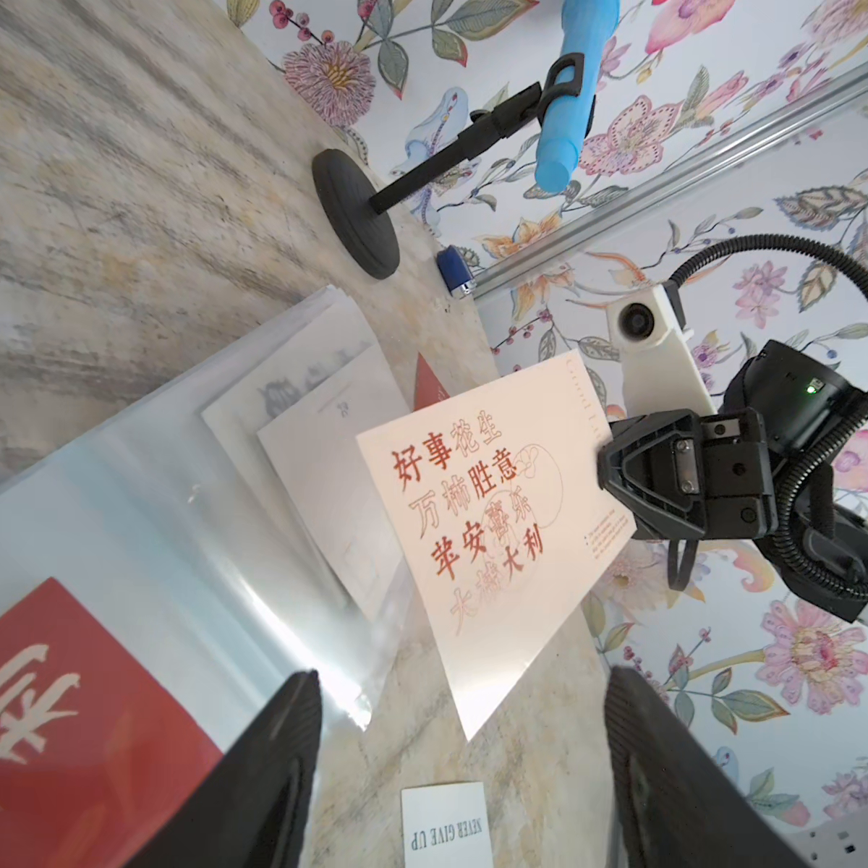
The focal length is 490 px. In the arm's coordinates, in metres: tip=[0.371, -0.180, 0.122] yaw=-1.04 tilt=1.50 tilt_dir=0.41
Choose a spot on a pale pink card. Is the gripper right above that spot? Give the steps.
Pale pink card: pixel (509, 526)
Spot straight below the gripper: (131, 799)
Gap right in the picture ≈ 0.037 m
Gap up in the picture ≈ 0.077 m
Picture right, in the arm's axes = (cos(yaw), sin(yaw)) = (cos(-1.04), sin(-1.04)) = (0.506, -0.862)
Picture up, in the arm's axes = (-sin(yaw), cos(yaw)) = (0.862, 0.506)
Move = gap right · picture right + gap up · picture up = 0.037 · (0.506, -0.862) + 0.077 · (0.862, 0.506) = (0.085, 0.007) m
Target = tip + move = (0.371, -0.180) + (0.085, 0.007) = (0.456, -0.173) m
Length of the move = √(0.085² + 0.007²) = 0.085 m
Lined up (within 0.02 m)? 0.085 ≥ 0.02, so no
